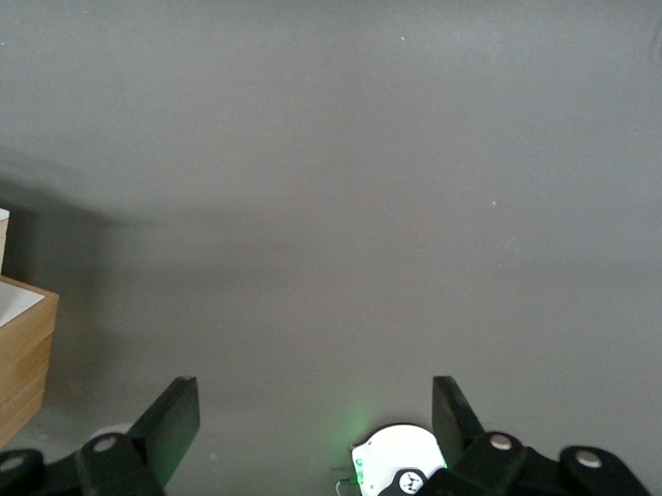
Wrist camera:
> Checking: how far is pixel (125, 80) from pixel (460, 402)? Report lengths in metres.
Just about 0.577 m.
> Need to know if pixel (55, 251) is further from the camera than pixel (125, 80). Reply YES or NO.
YES
> Tell me the distance between pixel (479, 68) and pixel (55, 251). Report lengths in metres.
0.676 m or so.
> What is the distance between the camera and pixel (460, 402)? Report lengths in metres.
I'd estimate 0.126 m.
> Distance of pixel (65, 369) from camera < 0.4 m? Reply YES or NO.
NO
> Quick one: depth of pixel (479, 68)? Report lengths in metres.
Somewhere near 0.512 m.
> Work out how far pixel (519, 260) is from the camera's viewpoint. Report lengths in metres.
About 0.612 m from the camera.
> Depth estimate for pixel (417, 244), please. Report lengths in metres.
Its depth is about 0.604 m.
